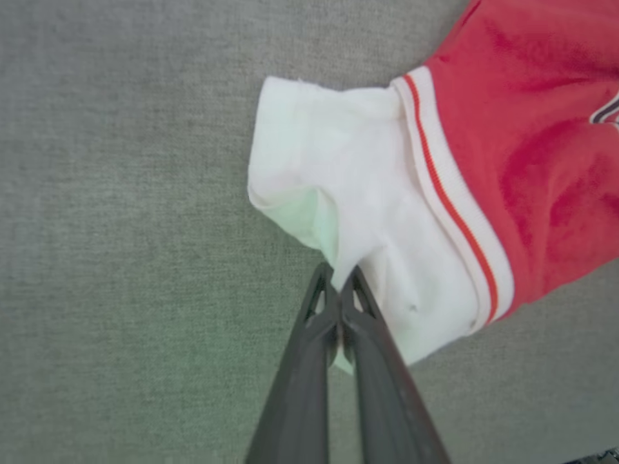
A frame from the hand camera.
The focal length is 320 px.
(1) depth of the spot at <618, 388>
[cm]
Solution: 16.1 cm.
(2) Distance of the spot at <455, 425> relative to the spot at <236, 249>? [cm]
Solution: 13.8 cm.
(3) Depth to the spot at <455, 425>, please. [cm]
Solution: 15.3 cm.
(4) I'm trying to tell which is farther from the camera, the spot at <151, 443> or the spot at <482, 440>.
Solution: The spot at <482, 440>.
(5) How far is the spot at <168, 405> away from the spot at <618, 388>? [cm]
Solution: 23.6 cm.
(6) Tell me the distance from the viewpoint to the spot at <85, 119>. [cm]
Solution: 11.9 cm.
